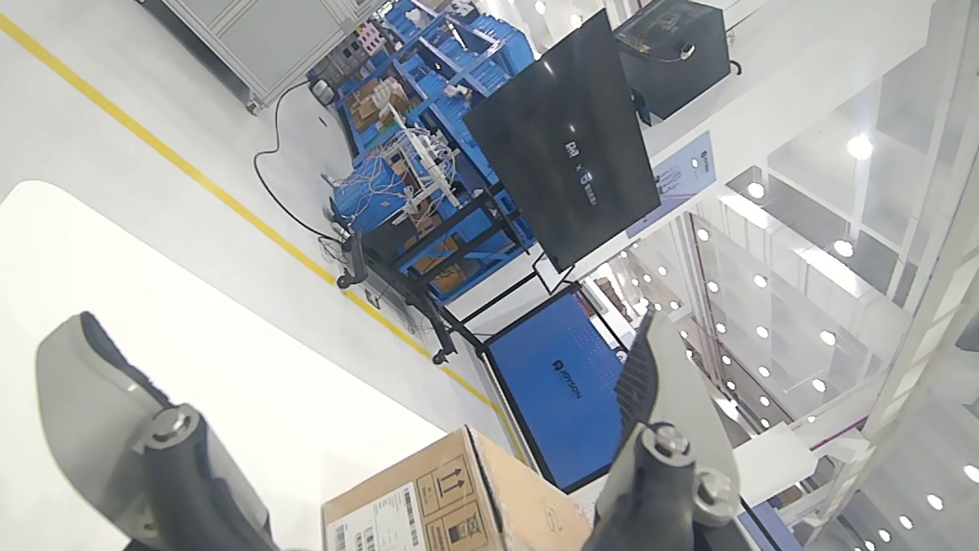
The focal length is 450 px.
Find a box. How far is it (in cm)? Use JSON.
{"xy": [457, 514], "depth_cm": 33.1}
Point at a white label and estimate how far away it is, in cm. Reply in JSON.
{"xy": [378, 541], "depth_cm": 35.6}
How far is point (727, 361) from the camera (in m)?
6.23
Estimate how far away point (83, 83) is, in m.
1.53
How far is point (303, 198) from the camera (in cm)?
272.5
